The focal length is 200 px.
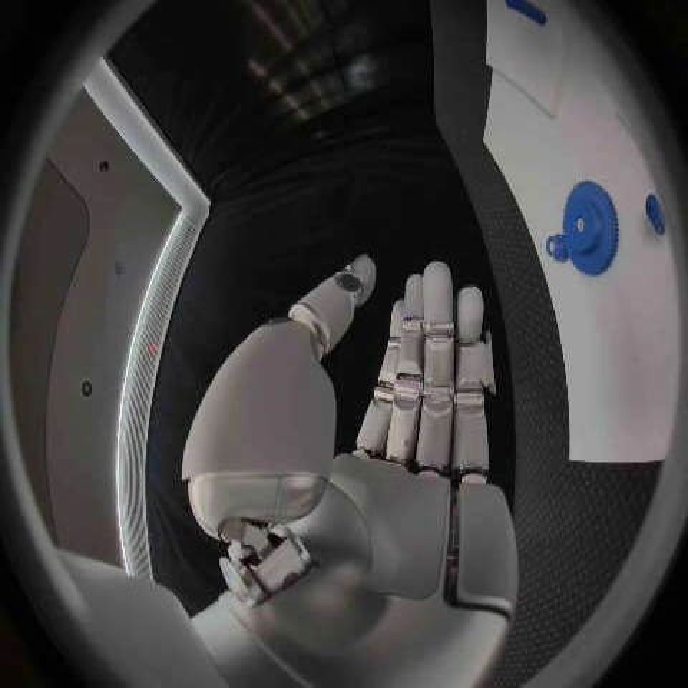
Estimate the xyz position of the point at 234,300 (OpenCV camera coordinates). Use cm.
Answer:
(-57.9, -18.7, 89.0)

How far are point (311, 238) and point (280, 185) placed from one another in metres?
0.52

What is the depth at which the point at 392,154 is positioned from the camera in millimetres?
814

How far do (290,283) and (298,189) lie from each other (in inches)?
20.15

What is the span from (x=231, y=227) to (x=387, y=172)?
1.02 metres

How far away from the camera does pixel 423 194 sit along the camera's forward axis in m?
0.71

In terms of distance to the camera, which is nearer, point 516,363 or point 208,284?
point 516,363

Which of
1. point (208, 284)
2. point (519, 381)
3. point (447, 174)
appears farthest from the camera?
point (208, 284)

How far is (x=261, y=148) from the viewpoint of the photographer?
3.196 ft

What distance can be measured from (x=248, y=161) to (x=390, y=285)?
1303 mm

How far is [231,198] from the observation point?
1197 millimetres

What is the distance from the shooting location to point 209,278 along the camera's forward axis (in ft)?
3.34

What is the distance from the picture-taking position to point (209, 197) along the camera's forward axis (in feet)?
4.08

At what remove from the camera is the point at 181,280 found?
114.7 centimetres

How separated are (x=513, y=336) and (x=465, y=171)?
32.8 centimetres

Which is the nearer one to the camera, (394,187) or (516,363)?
(516,363)

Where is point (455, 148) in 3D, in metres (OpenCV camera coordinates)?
(0.277, -0.403, 0.348)

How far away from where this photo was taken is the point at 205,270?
106.3 cm

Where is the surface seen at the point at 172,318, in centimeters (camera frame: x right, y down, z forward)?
(-130.7, -15.9, 109.9)

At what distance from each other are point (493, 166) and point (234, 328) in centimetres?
102.4

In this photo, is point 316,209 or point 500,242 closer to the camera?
point 500,242

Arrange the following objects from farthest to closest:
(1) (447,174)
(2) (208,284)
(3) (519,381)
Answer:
(2) (208,284) → (1) (447,174) → (3) (519,381)

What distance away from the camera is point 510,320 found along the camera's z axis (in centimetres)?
22.8
